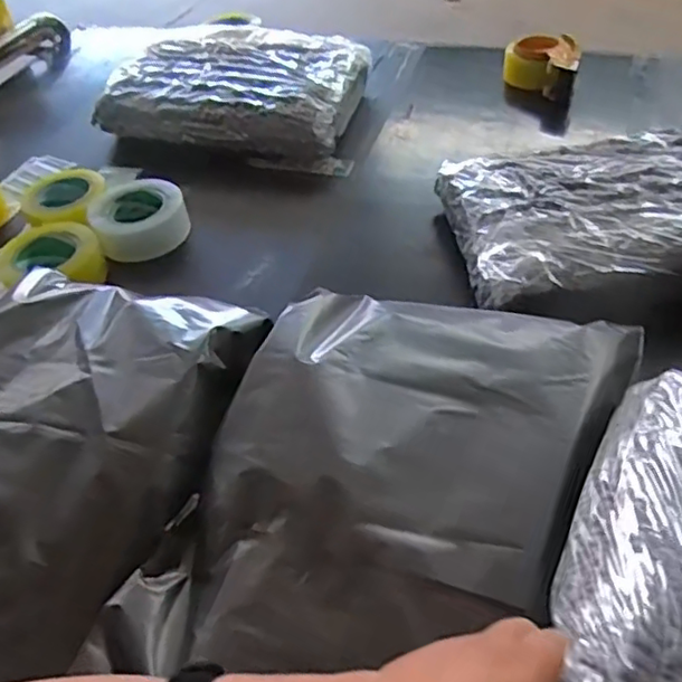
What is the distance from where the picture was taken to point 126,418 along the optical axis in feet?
1.897

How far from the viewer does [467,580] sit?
468mm

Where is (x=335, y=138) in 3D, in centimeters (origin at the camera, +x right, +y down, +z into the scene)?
(-0.7, -29.9, 100.7)

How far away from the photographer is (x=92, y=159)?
119.4 cm

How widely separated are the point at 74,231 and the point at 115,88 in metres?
0.321

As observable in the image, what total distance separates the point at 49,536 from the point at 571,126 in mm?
954

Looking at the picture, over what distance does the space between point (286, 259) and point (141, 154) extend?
18.07 inches

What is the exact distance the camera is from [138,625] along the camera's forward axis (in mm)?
488

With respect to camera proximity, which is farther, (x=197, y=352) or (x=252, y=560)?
(x=197, y=352)

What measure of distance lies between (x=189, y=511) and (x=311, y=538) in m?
0.123

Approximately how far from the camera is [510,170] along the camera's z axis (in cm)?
82.9

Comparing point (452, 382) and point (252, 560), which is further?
point (452, 382)

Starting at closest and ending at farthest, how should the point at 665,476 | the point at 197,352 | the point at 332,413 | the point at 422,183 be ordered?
the point at 665,476
the point at 332,413
the point at 197,352
the point at 422,183

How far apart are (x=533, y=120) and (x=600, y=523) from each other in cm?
85.1

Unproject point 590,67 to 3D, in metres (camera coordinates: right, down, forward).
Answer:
(0.441, -0.482, 1.205)

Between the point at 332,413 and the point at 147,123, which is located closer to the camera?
the point at 332,413

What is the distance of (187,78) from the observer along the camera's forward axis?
3.584 feet

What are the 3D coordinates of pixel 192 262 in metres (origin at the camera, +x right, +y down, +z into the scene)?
(-0.194, -0.103, 0.893)

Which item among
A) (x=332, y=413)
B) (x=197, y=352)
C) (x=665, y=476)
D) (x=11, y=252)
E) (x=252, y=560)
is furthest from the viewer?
(x=11, y=252)

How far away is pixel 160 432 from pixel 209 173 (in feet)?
1.907

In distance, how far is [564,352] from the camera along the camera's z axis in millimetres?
604

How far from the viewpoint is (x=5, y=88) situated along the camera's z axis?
1.350 meters

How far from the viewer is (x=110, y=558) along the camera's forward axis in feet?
1.725
